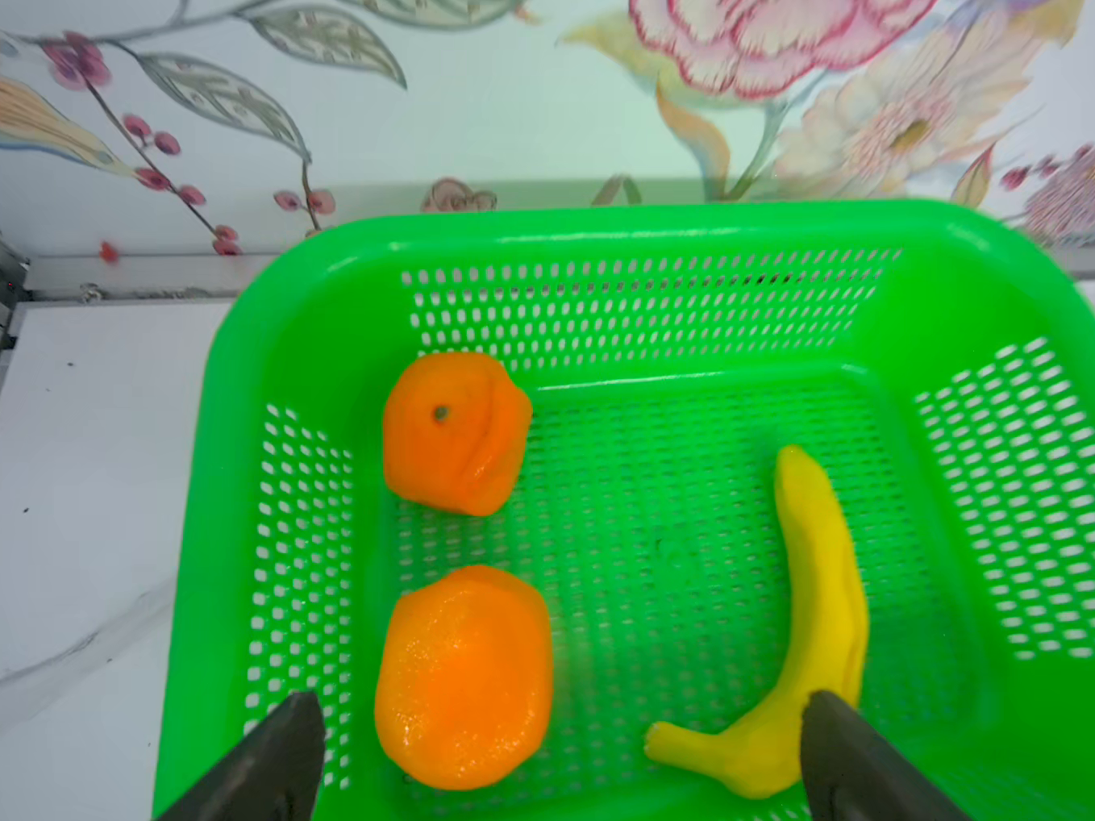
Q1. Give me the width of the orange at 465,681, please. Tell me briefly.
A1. About 6.5 centimeters.

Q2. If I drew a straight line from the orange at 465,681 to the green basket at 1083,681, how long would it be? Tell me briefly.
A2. Somewhere around 27.1 centimeters.

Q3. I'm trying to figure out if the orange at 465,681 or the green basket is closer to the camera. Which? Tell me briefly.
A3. That's the orange.

